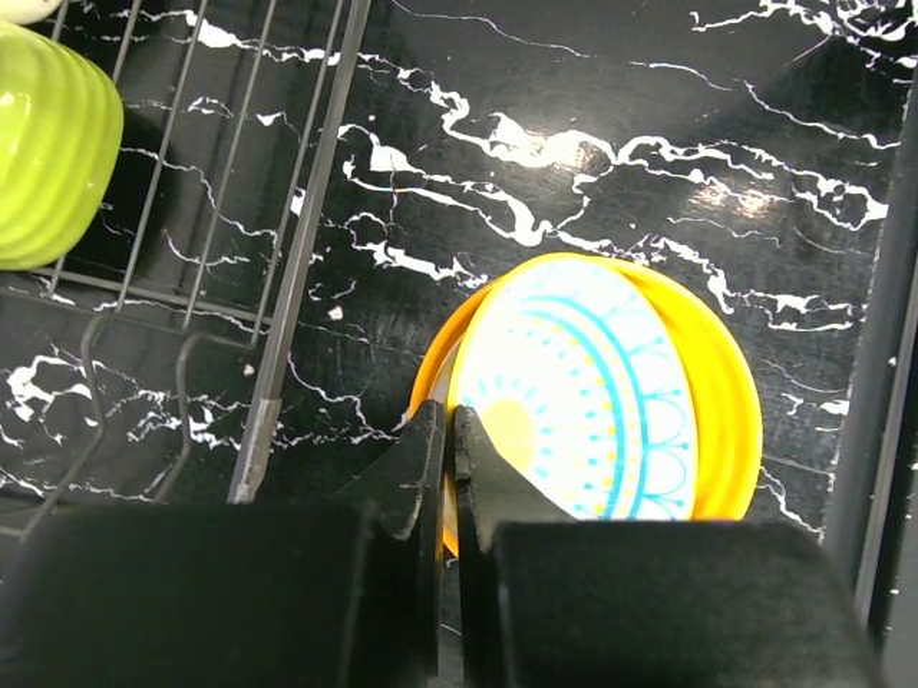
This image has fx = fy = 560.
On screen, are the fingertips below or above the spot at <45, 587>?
above

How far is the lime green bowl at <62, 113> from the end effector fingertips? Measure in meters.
0.202

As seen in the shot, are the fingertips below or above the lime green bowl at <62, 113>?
below

